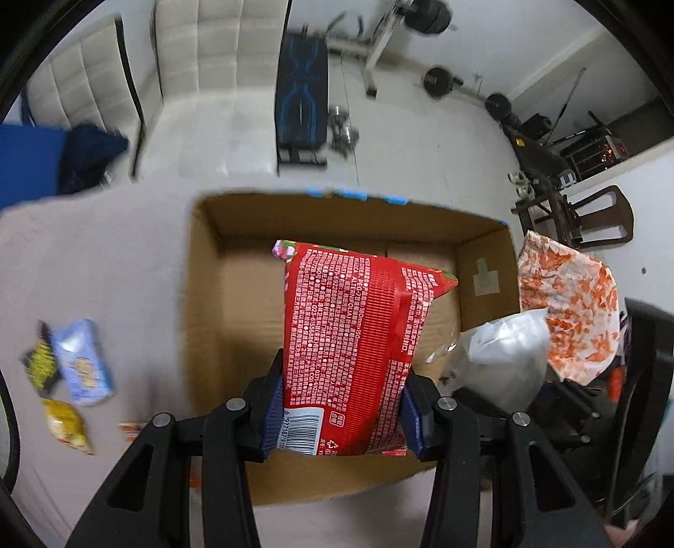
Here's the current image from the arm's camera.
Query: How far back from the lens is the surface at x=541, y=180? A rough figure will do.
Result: approx. 63 inches
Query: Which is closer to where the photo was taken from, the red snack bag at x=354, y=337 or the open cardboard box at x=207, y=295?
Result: the red snack bag
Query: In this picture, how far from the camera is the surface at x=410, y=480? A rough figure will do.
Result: approx. 12 inches
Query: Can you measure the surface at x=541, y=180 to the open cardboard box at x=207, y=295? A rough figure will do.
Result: approx. 99 inches
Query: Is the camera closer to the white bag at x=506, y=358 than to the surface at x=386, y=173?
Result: yes
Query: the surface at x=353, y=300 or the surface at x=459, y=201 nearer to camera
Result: the surface at x=353, y=300
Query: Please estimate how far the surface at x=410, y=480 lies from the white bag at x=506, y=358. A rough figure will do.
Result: approx. 12 inches
